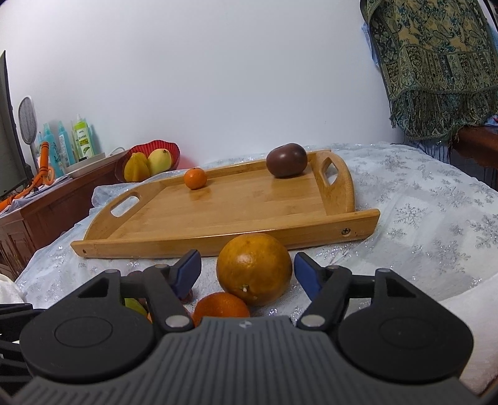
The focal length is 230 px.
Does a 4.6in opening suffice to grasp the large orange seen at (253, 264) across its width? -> yes
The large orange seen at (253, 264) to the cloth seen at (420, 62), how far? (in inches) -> They're about 27.7in apart.
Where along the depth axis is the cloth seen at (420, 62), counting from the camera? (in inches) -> About 16.8in.
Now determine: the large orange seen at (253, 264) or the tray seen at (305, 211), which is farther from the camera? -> The tray is deeper.
